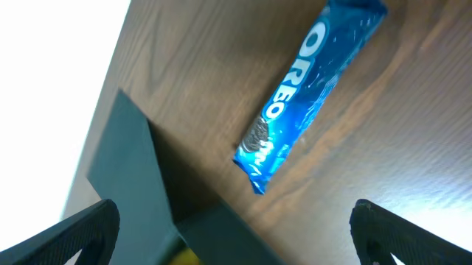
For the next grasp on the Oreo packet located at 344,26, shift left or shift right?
right
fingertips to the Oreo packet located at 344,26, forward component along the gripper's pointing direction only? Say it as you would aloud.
twelve centimetres
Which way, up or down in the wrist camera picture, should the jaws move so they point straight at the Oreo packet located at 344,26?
up
